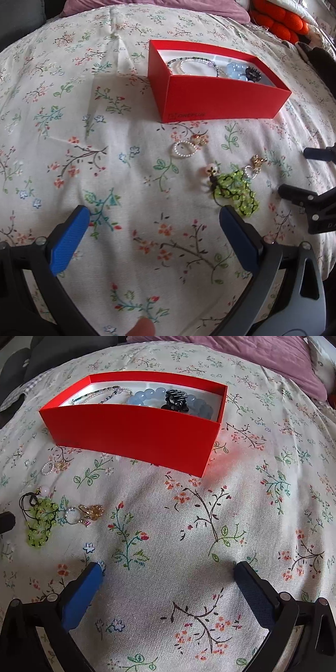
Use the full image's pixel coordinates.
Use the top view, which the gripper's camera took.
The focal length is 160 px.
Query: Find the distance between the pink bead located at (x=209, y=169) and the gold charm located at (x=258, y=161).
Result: 67 millimetres
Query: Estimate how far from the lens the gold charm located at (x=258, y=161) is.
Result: 162 millimetres
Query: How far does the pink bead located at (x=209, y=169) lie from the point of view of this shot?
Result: 148 millimetres
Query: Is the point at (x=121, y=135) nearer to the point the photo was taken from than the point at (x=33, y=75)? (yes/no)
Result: yes
